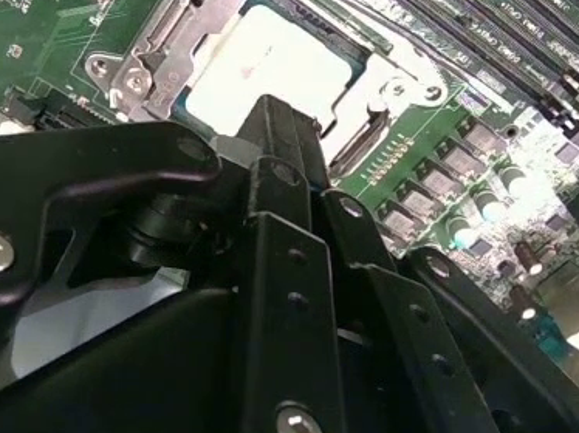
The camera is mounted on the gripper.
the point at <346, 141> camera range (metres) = 0.208
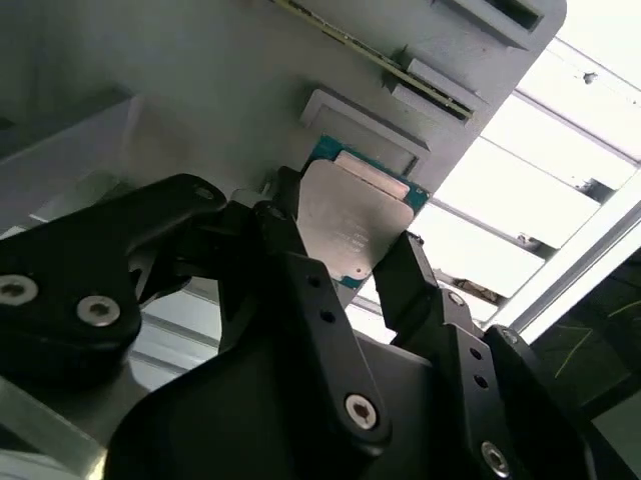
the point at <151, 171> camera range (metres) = 0.197
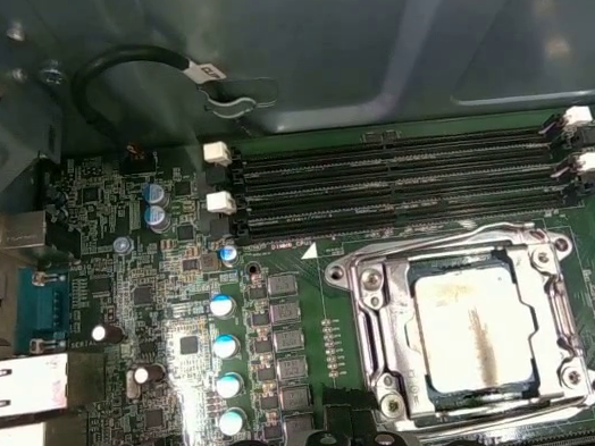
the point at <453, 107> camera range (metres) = 0.193
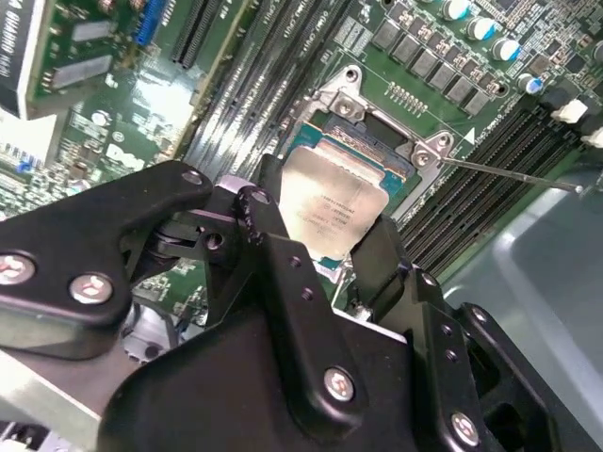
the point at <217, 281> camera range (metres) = 0.109
